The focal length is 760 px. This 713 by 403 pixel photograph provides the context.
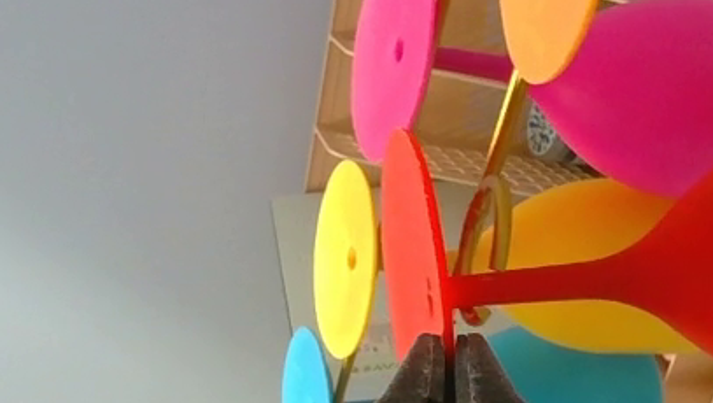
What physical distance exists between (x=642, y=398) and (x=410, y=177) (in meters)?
0.246

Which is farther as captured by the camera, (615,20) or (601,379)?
(601,379)

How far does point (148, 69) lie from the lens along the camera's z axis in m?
0.740

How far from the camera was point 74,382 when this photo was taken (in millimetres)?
766

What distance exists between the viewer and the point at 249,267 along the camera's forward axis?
77.9 centimetres

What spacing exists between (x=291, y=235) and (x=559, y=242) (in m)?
0.371

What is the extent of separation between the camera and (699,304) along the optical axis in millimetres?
139

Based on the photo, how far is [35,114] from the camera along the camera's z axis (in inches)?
28.72

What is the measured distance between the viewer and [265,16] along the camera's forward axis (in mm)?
753

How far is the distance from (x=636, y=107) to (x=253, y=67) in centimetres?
53.4

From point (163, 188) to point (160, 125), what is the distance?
0.193 ft

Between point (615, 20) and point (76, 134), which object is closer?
point (615, 20)

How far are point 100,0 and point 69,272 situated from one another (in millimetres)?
249

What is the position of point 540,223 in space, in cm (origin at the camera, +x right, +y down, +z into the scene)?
(7.6, 0.9, 30.5)

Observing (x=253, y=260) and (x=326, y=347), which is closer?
(x=326, y=347)

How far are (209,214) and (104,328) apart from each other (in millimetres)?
149

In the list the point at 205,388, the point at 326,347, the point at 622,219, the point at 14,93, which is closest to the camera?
the point at 622,219

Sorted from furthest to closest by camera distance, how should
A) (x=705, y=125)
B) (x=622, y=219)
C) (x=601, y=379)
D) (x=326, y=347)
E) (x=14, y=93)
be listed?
(x=14, y=93)
(x=601, y=379)
(x=326, y=347)
(x=622, y=219)
(x=705, y=125)

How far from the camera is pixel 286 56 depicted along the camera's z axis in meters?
0.760

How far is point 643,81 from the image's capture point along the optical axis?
26.7 centimetres

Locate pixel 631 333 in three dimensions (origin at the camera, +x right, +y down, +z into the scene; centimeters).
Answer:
(11.5, 5.5, 30.3)

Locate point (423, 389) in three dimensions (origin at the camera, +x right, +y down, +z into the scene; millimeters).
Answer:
(10, 27, 107)

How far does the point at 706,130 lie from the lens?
10.47 inches
